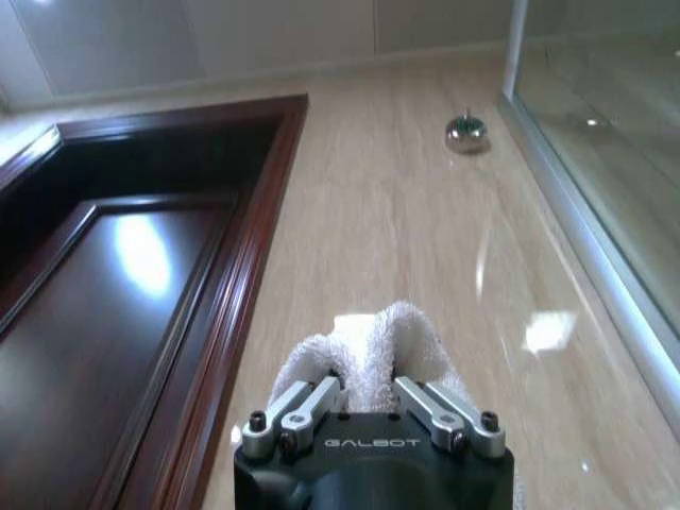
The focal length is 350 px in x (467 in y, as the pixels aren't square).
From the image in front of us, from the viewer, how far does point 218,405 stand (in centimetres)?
40.1

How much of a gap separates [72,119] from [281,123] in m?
0.807

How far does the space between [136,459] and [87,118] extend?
1057 mm

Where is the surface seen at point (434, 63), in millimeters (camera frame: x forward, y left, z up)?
(1081, -286, 466)

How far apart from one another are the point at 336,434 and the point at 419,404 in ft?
0.117

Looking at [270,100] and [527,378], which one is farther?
[270,100]

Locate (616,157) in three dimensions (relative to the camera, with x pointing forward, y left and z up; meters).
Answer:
(0.548, -0.438, 0.124)

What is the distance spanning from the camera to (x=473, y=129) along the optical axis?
2.432 ft

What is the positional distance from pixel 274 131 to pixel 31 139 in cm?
84.7

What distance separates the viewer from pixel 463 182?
0.665 m

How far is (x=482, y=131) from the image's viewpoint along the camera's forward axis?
741 mm

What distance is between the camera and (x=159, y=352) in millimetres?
632

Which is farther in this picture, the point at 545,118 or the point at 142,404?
the point at 545,118

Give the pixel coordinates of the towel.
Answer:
(367, 362)

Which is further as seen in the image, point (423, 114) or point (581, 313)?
point (423, 114)

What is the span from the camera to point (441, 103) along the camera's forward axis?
90.7cm

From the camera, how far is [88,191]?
104.4 cm

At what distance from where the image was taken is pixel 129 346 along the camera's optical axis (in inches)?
25.63
